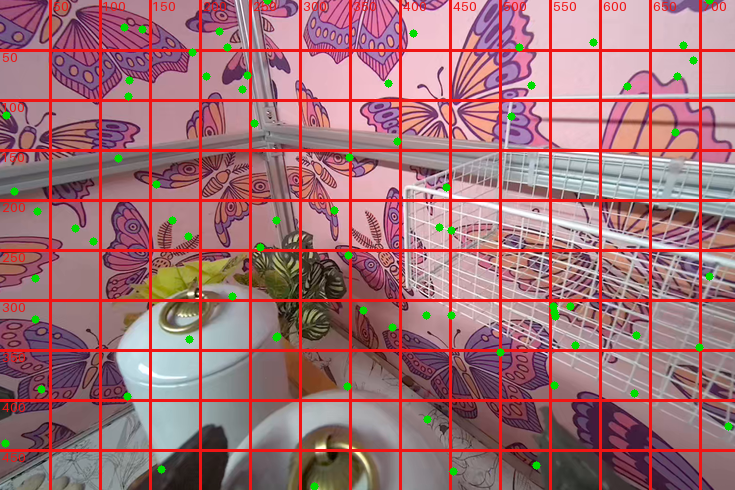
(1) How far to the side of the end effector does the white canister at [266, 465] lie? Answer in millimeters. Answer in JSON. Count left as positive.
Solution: {"left_mm": 33}
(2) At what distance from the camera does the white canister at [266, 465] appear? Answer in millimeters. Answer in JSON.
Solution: {"estimate_mm": 91}
